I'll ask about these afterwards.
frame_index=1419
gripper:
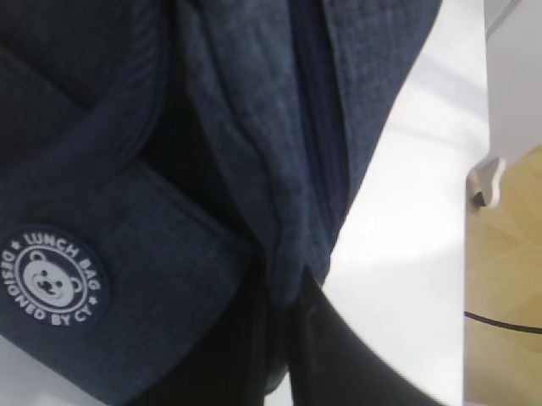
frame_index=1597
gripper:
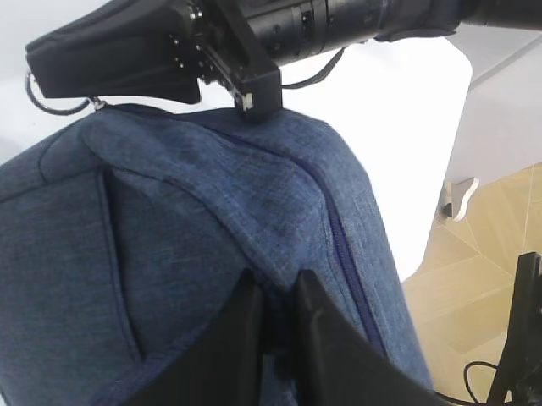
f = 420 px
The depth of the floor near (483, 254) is 1.740 metres.
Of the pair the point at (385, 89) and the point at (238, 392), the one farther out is the point at (385, 89).
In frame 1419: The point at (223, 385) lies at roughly 0.066 metres from the camera.
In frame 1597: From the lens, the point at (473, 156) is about 1.399 metres away.
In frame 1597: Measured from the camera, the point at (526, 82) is 1.022 metres away.
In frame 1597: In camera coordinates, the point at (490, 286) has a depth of 1.693 metres.
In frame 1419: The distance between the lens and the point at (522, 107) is 1.297 metres.
